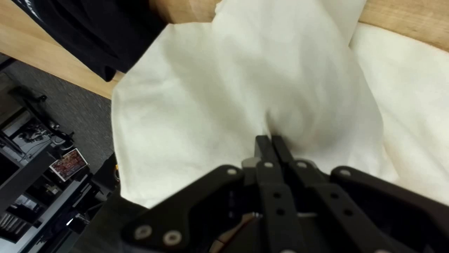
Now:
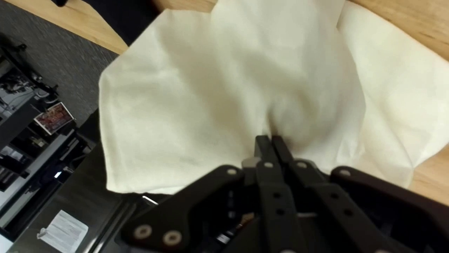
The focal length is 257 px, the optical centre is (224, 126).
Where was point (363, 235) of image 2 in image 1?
on the gripper
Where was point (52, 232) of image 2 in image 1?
out of view
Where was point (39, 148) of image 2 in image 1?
[52, 196]
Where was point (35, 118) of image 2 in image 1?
[50, 165]
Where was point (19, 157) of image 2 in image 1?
[32, 206]
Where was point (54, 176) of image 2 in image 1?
[66, 224]
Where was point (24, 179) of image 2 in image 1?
[36, 229]
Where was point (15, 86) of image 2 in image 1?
[33, 135]
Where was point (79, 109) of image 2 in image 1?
[93, 154]
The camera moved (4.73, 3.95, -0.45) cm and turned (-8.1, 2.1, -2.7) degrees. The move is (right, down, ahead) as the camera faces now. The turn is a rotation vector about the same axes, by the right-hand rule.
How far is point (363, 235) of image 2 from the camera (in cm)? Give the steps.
In image 1: it moves with the camera, so can't triangulate
Estimated depth ≈ 7.4 cm
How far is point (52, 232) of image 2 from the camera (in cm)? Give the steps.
In image 1: out of view, so can't triangulate
Estimated depth ≈ 180.8 cm
